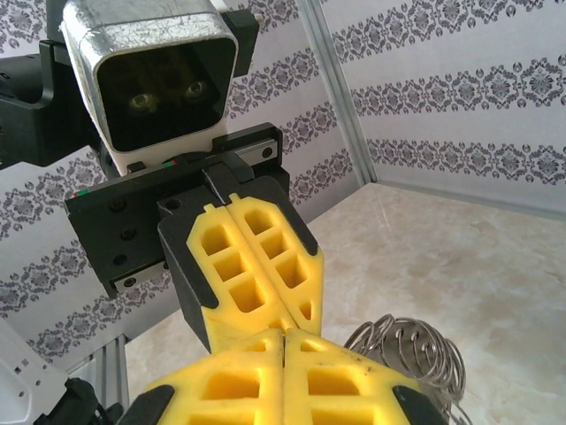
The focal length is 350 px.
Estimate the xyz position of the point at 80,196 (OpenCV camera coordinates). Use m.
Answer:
(-0.074, -0.007, 0.127)

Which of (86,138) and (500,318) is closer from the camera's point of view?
(86,138)

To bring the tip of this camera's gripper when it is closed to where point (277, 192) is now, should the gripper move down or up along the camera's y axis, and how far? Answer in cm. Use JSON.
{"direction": "up", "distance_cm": 4.5}

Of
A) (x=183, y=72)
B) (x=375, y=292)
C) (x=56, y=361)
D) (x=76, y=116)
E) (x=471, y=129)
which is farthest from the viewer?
(x=56, y=361)

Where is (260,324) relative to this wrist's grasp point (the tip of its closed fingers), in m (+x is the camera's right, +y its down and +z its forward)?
(-0.008, 0.000, 0.021)

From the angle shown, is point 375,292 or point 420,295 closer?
point 420,295

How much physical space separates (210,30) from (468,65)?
0.61m

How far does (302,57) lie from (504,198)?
1.765ft

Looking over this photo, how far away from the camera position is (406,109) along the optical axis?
74.4cm

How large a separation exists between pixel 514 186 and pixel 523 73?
0.20m

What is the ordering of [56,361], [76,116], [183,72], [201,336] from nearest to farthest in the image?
1. [183,72]
2. [201,336]
3. [76,116]
4. [56,361]

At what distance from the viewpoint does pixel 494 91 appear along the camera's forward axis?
563 millimetres

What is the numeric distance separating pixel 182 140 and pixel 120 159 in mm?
25

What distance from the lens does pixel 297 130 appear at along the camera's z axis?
2.844 ft

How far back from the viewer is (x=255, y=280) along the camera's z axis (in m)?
0.12

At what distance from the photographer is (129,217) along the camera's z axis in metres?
0.14

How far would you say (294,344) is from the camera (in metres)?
0.08

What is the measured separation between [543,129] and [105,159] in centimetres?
61.4

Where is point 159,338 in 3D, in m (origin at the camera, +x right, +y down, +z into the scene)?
(-0.252, 0.249, 0.705)

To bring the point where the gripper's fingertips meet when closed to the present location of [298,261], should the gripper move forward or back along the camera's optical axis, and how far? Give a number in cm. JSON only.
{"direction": "forward", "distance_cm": 3.8}

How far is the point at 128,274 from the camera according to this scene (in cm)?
16.2

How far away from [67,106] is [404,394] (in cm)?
22.6

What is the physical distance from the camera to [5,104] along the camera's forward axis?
0.18 m

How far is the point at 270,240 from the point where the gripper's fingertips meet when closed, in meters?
0.05

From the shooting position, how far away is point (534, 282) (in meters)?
0.46

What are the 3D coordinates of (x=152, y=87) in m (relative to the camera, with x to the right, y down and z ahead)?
(-0.039, -0.039, 0.104)

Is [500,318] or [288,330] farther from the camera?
[500,318]
